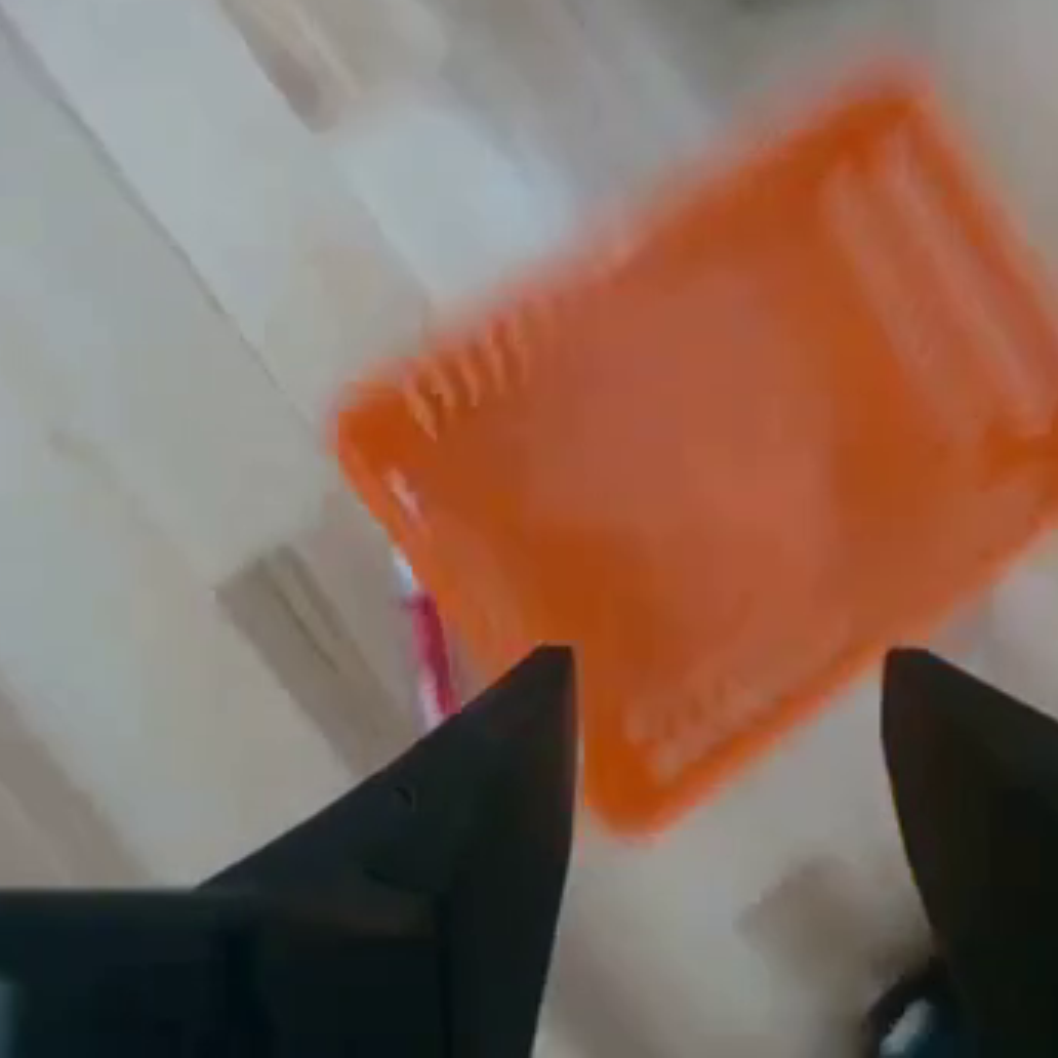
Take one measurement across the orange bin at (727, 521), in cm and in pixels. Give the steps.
Actual span ≈ 19.7 cm
Opposite edges: (463, 636), (1033, 260)
Span in the image = √((1033 - 463)² + (636 - 260)²) = 683 px
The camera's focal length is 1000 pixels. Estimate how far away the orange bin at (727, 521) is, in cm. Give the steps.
Depth = focal length · actual span / span in the image = 1000 · 19.7 / 683 = 28.8 cm
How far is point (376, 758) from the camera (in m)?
0.264
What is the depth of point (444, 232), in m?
0.265
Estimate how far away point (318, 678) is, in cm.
26.1
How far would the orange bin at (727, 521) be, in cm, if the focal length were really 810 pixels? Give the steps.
Depth = focal length · actual span / span in the image = 810 · 19.7 / 683 = 23.4 cm
